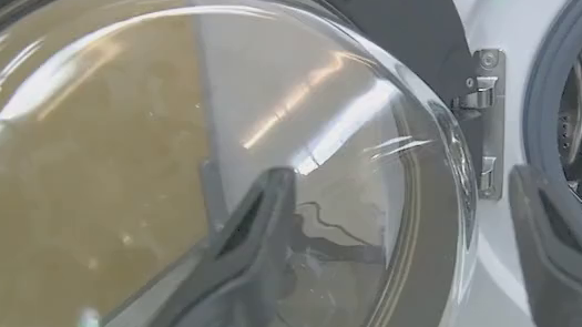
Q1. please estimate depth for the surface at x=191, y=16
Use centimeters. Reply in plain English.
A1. I'd estimate 24.7 centimeters.

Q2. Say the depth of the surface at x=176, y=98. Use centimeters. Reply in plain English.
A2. 25.2 centimeters, roughly.

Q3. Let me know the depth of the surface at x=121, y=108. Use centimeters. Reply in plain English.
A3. Somewhere near 24.6 centimeters.

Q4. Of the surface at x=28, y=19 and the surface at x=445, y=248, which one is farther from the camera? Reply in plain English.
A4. The surface at x=445, y=248 is further.

